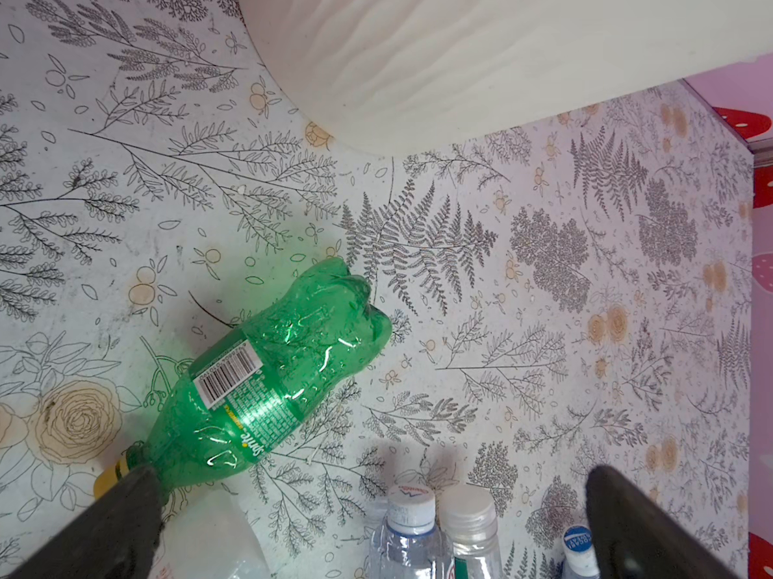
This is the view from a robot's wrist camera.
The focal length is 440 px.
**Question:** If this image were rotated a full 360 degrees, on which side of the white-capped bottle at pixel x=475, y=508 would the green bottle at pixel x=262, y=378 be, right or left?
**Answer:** left

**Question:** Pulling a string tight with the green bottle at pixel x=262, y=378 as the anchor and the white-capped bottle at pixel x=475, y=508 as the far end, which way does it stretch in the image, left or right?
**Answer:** right

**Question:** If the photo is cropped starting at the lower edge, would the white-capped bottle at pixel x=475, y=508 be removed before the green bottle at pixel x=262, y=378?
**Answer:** yes

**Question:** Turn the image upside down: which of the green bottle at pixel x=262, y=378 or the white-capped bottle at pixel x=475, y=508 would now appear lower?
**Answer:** the green bottle

